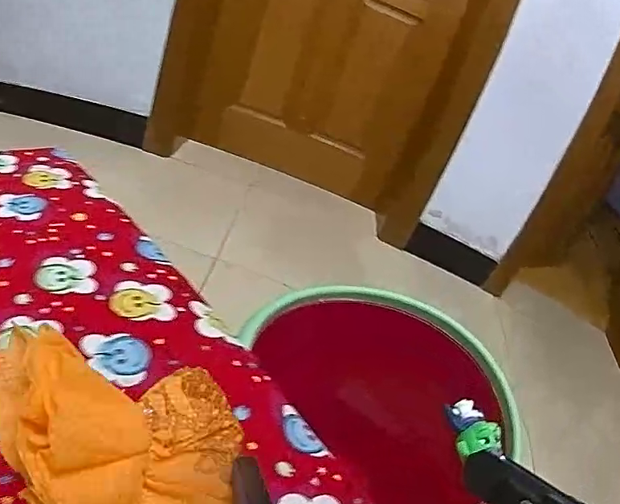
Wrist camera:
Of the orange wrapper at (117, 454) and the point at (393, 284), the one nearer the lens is the orange wrapper at (117, 454).
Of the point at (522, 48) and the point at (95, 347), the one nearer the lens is the point at (95, 347).
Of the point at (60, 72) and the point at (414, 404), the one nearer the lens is the point at (414, 404).
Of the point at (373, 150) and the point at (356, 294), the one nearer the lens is the point at (356, 294).
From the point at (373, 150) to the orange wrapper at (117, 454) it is 180.6 cm.
